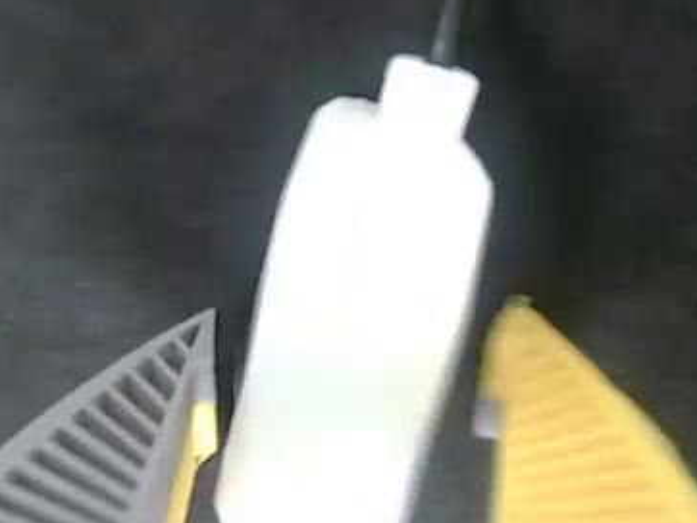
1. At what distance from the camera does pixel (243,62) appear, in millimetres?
I'd say 134 millimetres.
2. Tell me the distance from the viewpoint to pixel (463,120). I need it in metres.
About 0.107 metres from the camera.
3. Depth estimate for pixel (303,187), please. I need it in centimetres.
That's 10.8 centimetres.
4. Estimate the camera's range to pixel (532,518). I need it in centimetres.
Estimated at 9.4 centimetres.
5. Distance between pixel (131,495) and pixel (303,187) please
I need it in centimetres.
Roughly 4.1 centimetres in a straight line.
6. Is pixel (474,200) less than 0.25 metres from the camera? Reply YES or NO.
YES
